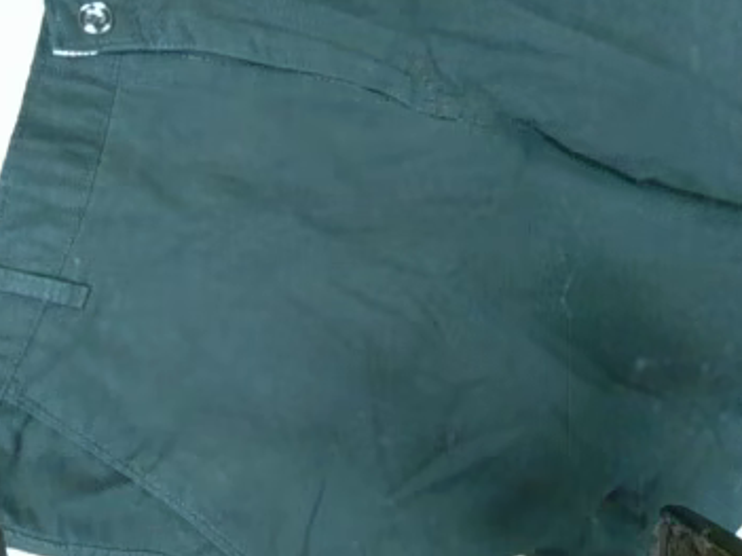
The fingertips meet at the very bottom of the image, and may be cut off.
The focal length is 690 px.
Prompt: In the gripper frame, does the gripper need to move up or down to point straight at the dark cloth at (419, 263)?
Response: down

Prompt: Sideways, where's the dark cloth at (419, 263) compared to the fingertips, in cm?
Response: 4.5 centimetres right

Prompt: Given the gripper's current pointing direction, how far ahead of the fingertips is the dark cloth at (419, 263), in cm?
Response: 25.6 centimetres

